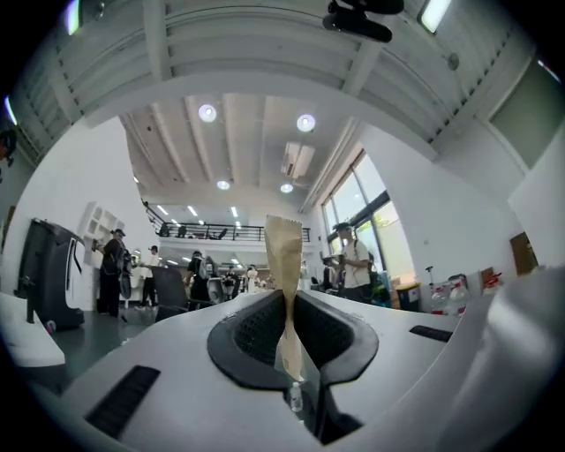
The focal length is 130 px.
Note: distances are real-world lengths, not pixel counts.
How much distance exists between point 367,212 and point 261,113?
14.650 feet

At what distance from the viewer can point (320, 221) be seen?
5516 millimetres

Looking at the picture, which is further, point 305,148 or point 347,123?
point 305,148

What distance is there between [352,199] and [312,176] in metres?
2.345

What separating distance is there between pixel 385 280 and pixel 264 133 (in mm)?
5295

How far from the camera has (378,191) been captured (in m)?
2.974

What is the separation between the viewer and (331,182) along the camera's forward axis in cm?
458.1

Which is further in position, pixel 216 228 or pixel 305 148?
pixel 216 228

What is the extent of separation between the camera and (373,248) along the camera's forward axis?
10.180 feet

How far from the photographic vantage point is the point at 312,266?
576.7 cm

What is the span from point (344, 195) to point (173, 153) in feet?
23.105

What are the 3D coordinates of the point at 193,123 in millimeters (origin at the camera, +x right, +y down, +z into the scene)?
(-3197, -3569, 3445)

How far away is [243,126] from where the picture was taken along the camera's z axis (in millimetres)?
3980

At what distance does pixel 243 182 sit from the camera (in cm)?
639.6

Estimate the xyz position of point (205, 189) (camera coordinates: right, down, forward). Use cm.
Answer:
(-405.2, -182.6, 605.5)

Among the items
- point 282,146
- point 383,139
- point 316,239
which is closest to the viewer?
point 383,139

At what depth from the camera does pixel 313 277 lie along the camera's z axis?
196.96 inches

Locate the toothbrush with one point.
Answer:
(285, 257)
